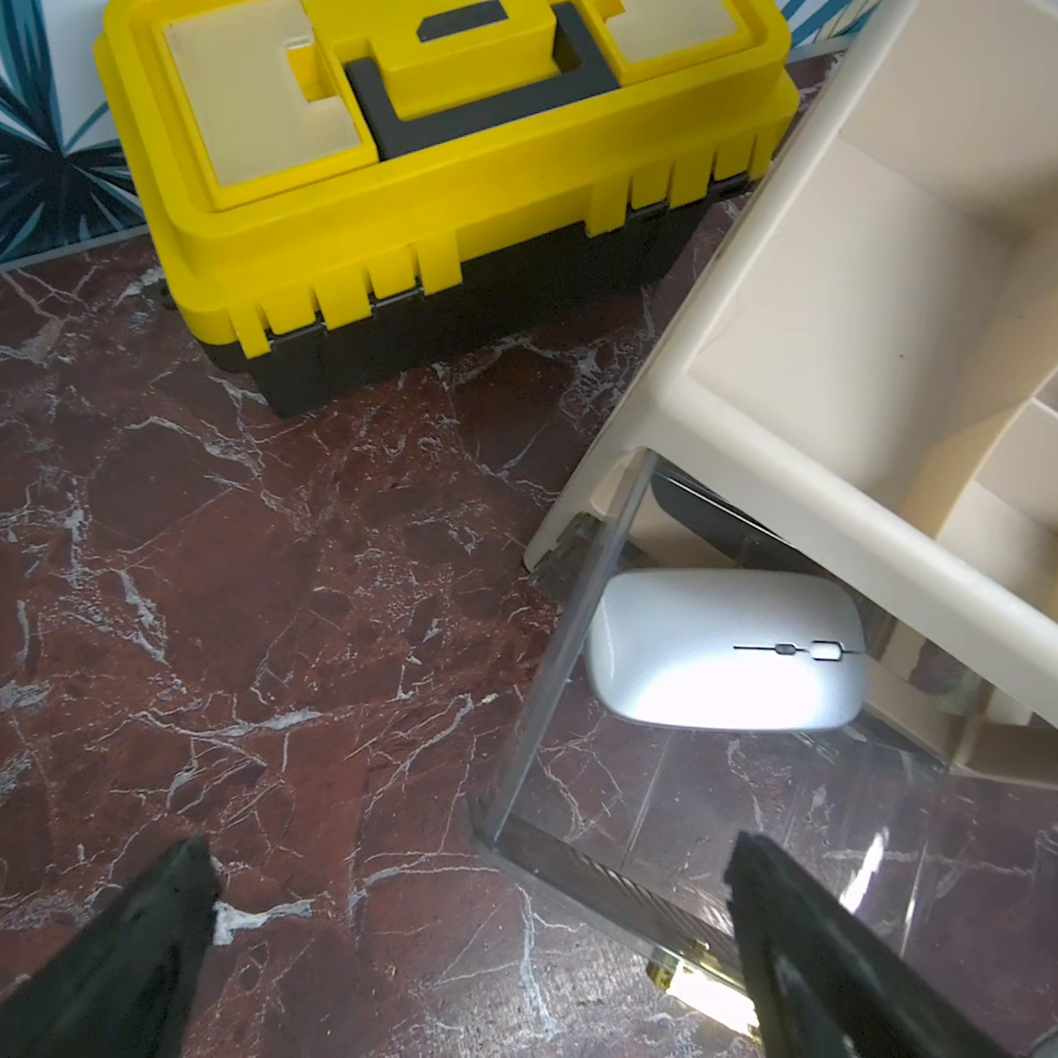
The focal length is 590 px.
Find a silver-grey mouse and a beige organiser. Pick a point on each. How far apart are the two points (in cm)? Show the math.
Silver-grey mouse: at (714, 648), depth ≈ 21.6 cm
Beige organiser: at (1014, 141), depth ≈ 21.2 cm
Difference across the image ≈ 20.2 cm
Depth difference = 21.6 − 21.2 = 0.4 cm
Straight-line distance = √(difference across the image² + depth difference²) = √(20.2² + 0.4²) = 20.2 cm
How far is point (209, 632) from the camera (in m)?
0.392
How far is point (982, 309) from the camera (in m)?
0.220
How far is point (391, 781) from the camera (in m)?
0.378
